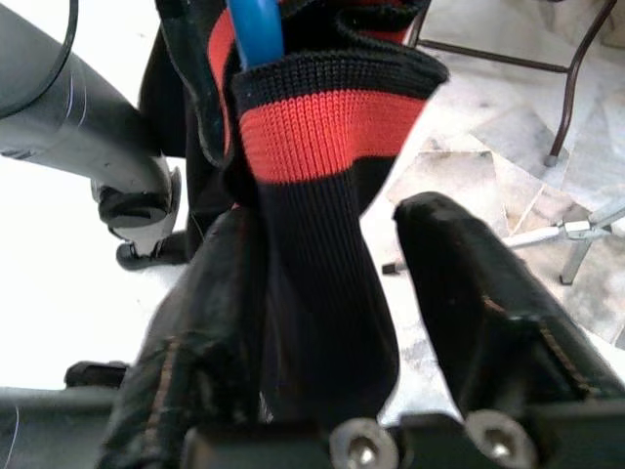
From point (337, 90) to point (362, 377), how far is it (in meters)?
0.068

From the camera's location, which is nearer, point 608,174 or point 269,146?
point 269,146

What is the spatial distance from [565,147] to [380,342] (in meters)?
1.171

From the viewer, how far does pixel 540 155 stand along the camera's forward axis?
3.340ft

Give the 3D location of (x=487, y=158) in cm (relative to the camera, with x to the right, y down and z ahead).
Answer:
(44.4, -17.8, 99.7)

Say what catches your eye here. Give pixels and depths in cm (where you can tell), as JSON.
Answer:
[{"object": "blue hanger", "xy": [256, 29]}, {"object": "collar", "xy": [322, 128], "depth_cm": 7.0}]

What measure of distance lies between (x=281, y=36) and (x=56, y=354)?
2.788 ft

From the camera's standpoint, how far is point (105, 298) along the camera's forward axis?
775 millimetres

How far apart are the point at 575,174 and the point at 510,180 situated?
7.44 inches

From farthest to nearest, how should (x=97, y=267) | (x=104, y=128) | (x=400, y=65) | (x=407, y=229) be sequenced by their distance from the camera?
(x=97, y=267)
(x=104, y=128)
(x=407, y=229)
(x=400, y=65)

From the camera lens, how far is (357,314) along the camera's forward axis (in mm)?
89

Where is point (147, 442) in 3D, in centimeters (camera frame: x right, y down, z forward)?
(-2.6, 3.4, 6.3)

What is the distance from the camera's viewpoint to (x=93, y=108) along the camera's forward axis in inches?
12.77

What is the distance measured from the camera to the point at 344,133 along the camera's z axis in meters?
0.072

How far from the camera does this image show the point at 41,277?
0.781 metres

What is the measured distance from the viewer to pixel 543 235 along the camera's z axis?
2.347 ft

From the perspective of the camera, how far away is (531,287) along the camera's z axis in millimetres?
64

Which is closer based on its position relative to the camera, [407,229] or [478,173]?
[407,229]
